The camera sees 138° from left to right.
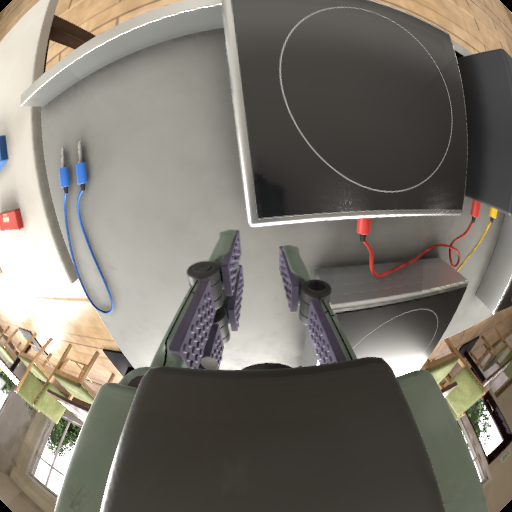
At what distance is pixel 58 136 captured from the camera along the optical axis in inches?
6.94

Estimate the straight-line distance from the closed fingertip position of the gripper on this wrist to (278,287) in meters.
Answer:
0.160

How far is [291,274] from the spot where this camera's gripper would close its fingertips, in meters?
0.027

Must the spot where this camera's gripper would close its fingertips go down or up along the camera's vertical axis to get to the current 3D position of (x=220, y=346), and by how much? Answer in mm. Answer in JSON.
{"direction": "down", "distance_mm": 34}

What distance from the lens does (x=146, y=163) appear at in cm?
21.0

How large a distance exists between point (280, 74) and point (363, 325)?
0.829 feet

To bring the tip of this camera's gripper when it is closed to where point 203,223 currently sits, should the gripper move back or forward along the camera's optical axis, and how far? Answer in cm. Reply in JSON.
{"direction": "forward", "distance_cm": 11.3}

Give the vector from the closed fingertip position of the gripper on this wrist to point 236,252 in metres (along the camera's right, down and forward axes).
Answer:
(-0.014, -0.012, -0.012)

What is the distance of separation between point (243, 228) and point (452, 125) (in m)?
0.260

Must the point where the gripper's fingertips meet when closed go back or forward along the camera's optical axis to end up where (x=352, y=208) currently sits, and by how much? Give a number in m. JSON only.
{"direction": "forward", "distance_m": 0.022}

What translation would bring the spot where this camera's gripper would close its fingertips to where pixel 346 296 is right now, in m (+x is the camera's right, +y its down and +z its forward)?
(0.095, 0.034, 0.081)

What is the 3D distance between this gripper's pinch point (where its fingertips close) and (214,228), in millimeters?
134

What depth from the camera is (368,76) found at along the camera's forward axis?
10.5 cm

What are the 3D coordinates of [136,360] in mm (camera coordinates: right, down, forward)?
(-262, 229, 376)

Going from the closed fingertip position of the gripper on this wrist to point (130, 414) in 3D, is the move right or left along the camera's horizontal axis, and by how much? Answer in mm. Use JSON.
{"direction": "left", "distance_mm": 16}

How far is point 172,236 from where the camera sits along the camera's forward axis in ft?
0.826

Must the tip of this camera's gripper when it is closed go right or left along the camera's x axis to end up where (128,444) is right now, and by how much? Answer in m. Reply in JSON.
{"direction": "left", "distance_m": 0.015}

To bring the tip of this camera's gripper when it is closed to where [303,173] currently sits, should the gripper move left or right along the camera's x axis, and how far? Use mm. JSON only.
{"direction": "right", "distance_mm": 31}

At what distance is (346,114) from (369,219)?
0.363 feet

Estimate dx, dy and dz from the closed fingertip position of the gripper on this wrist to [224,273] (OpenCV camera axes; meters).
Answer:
(-0.018, -0.002, -0.034)
